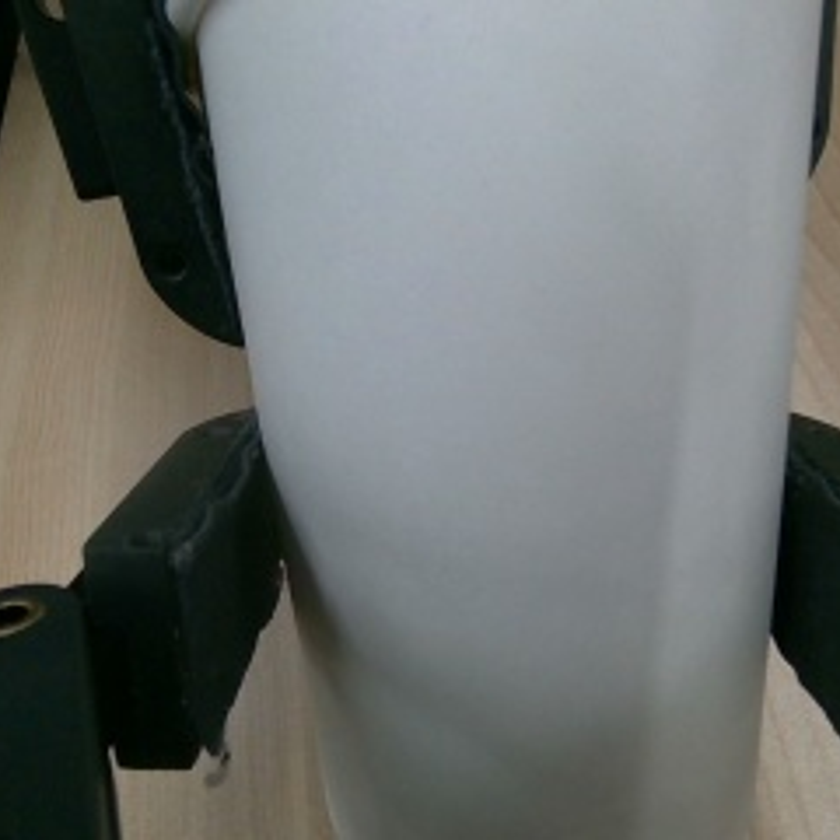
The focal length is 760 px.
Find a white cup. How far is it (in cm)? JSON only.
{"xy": [512, 166], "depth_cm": 5.6}
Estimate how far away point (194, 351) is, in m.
0.205
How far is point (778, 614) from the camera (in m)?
0.086
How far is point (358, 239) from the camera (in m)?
0.061
